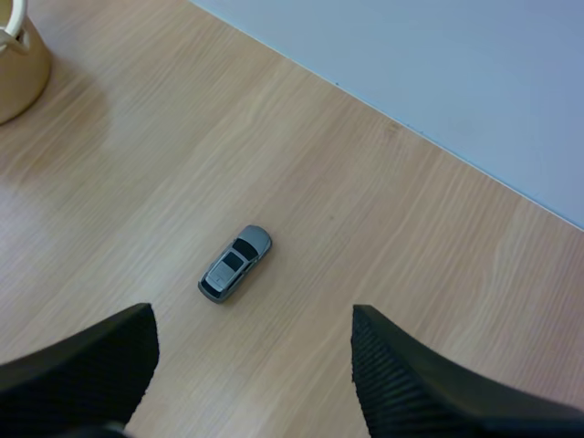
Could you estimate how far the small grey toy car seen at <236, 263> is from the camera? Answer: approx. 26.7 centimetres
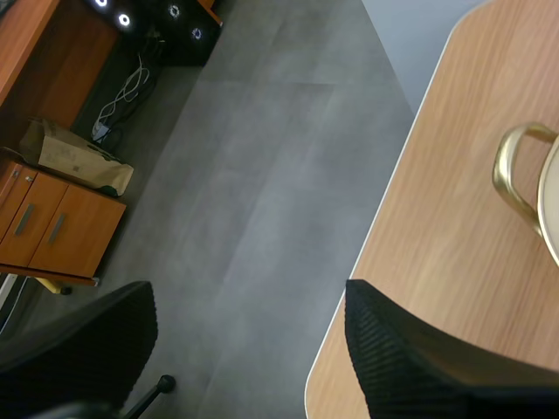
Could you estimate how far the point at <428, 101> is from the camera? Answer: approx. 32.6 centimetres
